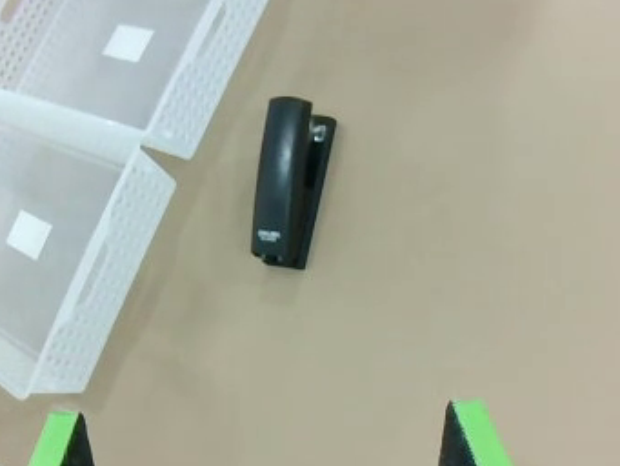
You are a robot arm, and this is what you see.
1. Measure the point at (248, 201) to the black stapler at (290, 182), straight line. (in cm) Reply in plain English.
The direct distance between the point at (248, 201) and the black stapler at (290, 182) works out to 7.2 cm.
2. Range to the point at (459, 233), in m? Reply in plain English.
The point at (459, 233) sits 0.442 m from the camera.
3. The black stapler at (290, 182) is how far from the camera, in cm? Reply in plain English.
The black stapler at (290, 182) appears at a camera distance of 44.8 cm.
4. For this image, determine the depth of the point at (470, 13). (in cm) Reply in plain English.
Looking through the camera, the point at (470, 13) is about 48.7 cm away.
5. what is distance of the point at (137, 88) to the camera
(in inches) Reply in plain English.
In this image, the depth of the point at (137, 88) is roughly 23.1 in.
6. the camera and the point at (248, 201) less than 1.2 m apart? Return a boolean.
true
